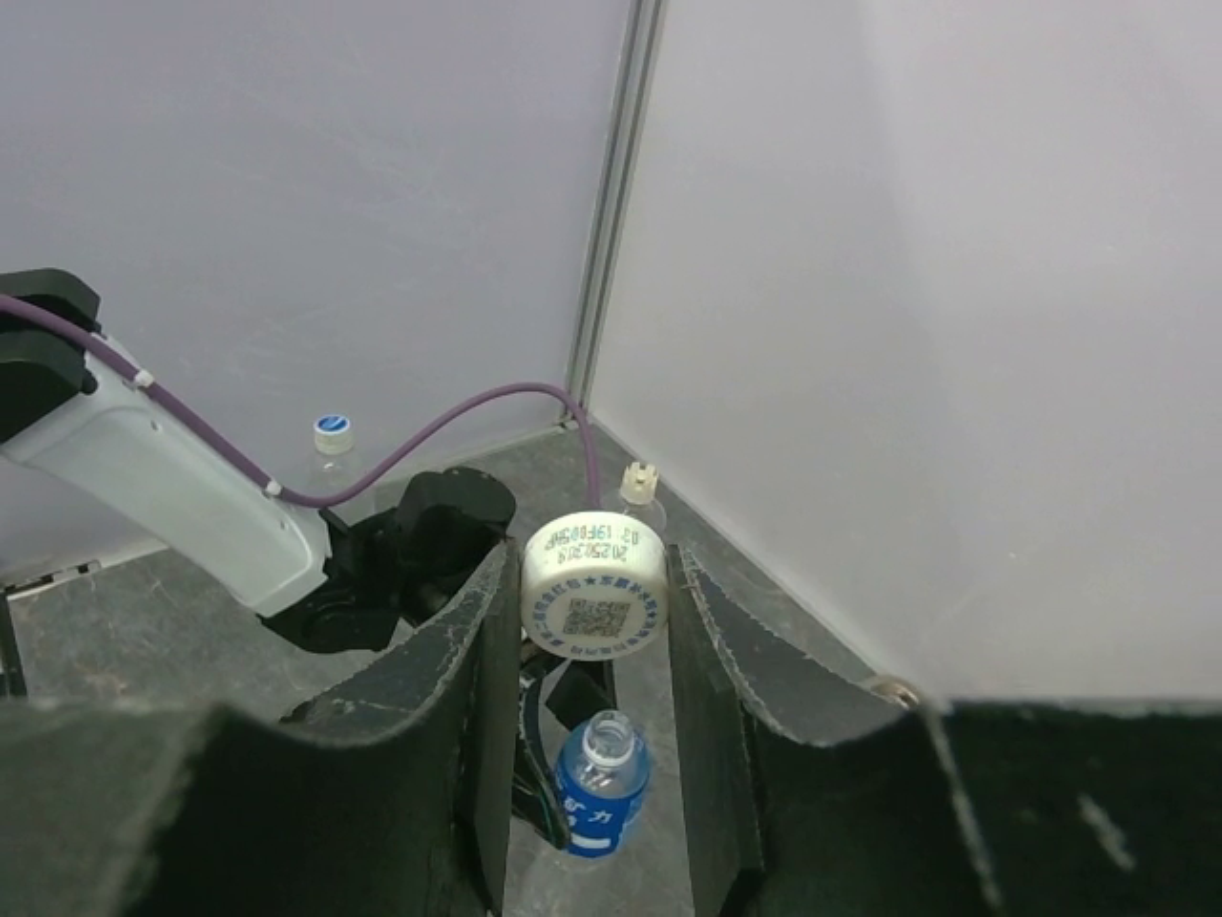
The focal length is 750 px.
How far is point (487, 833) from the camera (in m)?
0.080
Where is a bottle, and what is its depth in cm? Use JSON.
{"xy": [604, 755], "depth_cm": 45.9}
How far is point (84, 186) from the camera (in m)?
0.613
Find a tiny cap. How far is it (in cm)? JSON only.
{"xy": [333, 428], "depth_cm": 63.6}
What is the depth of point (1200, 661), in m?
0.593
